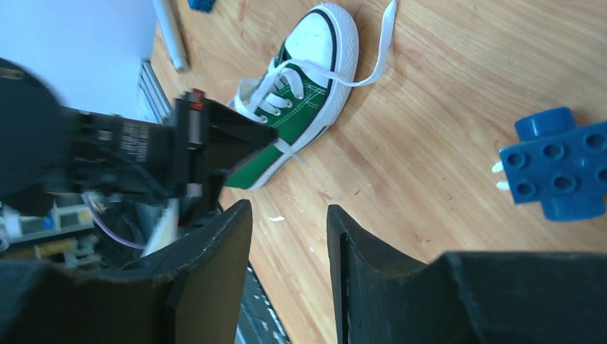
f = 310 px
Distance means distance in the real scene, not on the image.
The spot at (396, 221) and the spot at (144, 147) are 213 mm apart.
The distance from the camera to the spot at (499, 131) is 207 mm.
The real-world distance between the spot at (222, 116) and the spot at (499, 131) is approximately 211 mm.
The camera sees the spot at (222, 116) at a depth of 263 mm.
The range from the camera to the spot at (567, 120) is 166 mm.
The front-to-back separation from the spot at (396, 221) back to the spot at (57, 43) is 377 mm.
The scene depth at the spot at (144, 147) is 209 mm.
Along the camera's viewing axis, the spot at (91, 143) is 193 mm out.
